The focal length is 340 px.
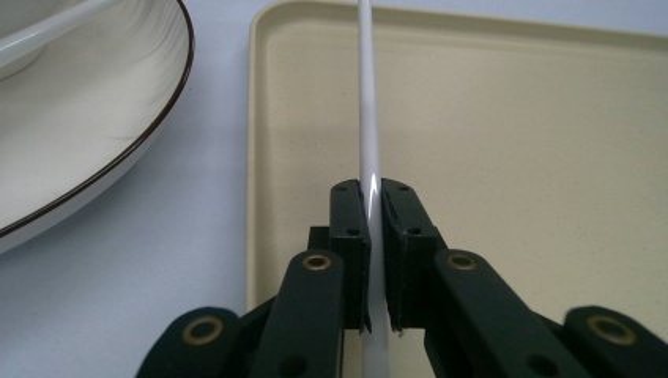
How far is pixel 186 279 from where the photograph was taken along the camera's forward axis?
0.356 ft

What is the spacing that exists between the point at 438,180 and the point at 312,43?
0.104 m

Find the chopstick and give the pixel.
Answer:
[366, 111]

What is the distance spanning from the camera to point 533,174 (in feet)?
0.522

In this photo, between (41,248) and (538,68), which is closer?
(41,248)

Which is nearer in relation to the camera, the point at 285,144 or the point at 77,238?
the point at 77,238

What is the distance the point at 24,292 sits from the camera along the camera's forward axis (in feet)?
0.324

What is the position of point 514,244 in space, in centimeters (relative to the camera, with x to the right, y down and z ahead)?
(7.1, 2.2, 13.5)

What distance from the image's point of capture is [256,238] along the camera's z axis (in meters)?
0.107

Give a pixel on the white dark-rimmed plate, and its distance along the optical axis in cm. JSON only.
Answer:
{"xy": [96, 142], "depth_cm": 12.3}

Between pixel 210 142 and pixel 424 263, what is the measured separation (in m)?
0.102

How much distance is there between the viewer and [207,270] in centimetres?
11.1

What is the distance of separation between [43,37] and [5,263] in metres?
0.081

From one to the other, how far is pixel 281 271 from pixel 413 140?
0.086 meters

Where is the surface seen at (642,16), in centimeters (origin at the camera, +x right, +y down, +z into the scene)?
(26.6, -14.9, 29.4)

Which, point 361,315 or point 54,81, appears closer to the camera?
point 361,315

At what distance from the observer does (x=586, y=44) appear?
237 mm

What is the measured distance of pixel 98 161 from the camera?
11.8cm

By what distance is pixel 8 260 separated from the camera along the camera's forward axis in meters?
0.103
